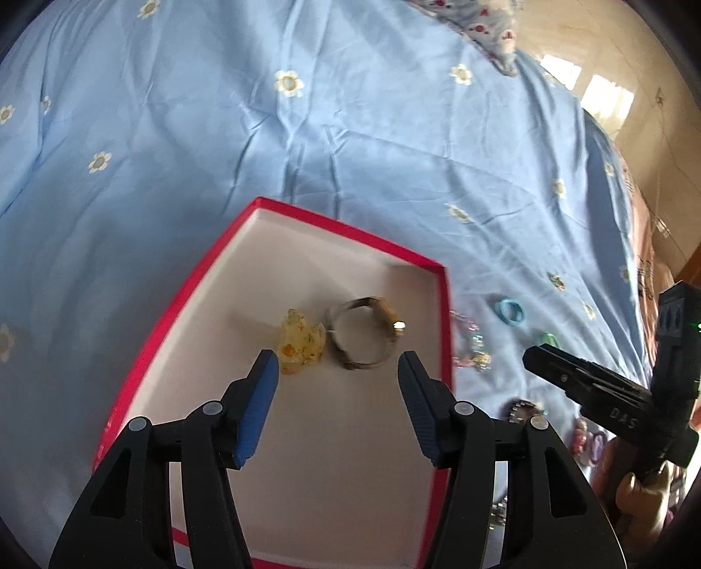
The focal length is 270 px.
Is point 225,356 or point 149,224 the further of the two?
point 149,224

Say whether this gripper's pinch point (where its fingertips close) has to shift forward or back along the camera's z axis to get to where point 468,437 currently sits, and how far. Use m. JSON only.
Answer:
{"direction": "back", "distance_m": 0.071}

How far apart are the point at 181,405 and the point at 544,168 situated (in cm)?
69.9

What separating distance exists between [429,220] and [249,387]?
1.047 feet

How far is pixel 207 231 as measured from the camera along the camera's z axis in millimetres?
260

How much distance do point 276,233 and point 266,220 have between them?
0.062 feet

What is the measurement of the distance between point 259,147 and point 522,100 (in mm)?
541

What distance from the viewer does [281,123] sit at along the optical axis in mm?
333

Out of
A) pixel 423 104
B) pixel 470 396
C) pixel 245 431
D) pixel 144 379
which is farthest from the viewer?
pixel 423 104

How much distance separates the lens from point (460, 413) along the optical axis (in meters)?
0.070

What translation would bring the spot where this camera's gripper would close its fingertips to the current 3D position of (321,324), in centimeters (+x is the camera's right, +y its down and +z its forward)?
(-1.2, -0.8, 6.6)

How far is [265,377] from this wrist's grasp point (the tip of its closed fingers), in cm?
4.3

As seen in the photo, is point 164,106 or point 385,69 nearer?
point 164,106

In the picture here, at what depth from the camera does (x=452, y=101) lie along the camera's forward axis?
14.54 inches

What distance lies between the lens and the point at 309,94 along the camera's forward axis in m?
0.324

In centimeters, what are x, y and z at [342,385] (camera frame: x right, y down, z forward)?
(0.3, 7.2, 18.9)

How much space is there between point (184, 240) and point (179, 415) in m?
0.175

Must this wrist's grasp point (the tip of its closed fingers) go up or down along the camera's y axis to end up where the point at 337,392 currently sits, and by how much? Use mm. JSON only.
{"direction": "down", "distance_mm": 40}

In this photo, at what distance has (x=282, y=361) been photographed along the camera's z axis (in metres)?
0.183

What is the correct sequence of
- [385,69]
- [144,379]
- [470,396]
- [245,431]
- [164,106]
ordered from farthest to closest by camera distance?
[385,69] → [164,106] → [470,396] → [144,379] → [245,431]

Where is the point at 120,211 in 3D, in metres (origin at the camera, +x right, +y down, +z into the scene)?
(-0.265, -0.094, 0.241)

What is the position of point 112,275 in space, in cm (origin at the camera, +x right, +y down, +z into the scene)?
(-21.6, -1.2, 19.3)

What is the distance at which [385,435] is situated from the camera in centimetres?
17.1

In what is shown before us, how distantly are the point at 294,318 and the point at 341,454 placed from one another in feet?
0.331

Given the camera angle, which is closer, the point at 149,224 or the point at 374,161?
the point at 149,224

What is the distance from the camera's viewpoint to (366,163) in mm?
376

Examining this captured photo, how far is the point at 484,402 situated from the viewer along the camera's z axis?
0.674 feet
